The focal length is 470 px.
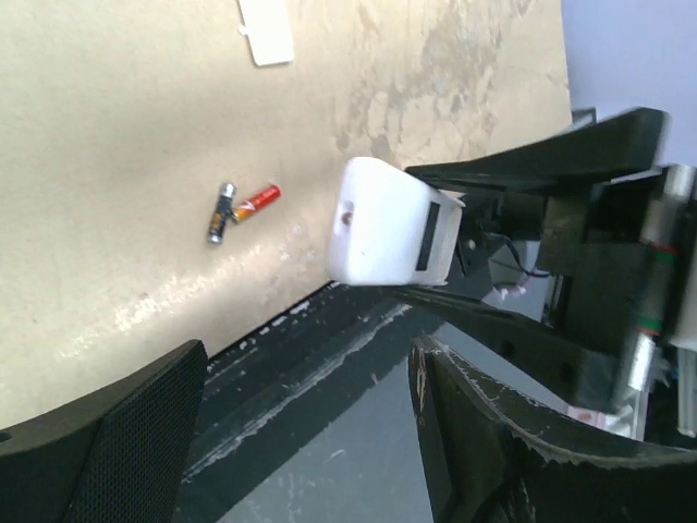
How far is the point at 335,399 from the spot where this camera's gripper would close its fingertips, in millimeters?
279

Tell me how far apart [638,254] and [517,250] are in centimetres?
44.8

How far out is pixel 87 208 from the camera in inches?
10.63

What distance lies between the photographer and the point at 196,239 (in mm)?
318

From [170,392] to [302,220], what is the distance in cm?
27.5

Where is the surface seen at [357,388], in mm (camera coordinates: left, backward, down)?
(-8, -428, 116)

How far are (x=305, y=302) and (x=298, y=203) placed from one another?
0.267 feet

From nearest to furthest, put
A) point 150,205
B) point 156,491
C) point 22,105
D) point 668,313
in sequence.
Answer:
point 156,491, point 668,313, point 22,105, point 150,205

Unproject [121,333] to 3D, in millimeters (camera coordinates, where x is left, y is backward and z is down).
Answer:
(143, -290, 46)

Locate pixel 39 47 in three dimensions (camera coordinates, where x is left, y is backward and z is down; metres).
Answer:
(0.167, -0.247, -0.116)

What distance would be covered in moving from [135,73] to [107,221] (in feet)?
0.302

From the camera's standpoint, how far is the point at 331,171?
0.392 m

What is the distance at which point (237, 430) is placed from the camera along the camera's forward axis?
1.143 ft

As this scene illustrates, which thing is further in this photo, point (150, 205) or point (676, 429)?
point (676, 429)

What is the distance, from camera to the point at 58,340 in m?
0.265

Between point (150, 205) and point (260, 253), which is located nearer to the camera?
point (150, 205)

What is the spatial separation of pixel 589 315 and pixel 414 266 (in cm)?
8.4

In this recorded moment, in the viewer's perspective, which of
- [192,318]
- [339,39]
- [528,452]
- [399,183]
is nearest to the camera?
[528,452]

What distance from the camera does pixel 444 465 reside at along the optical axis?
107mm

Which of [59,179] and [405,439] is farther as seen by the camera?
[405,439]

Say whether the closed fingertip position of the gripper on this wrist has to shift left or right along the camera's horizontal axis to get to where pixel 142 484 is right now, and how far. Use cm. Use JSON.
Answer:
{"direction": "left", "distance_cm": 3.0}

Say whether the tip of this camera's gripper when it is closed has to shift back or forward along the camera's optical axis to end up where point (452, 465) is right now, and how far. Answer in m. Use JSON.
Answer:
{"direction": "back", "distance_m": 0.047}

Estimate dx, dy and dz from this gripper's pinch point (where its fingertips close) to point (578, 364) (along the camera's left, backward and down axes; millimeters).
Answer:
(-91, -15, 10)

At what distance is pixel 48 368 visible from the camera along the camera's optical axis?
0.263m

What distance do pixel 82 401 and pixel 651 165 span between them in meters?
0.178

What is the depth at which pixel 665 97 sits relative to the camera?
2.133 ft

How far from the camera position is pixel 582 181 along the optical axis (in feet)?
0.600
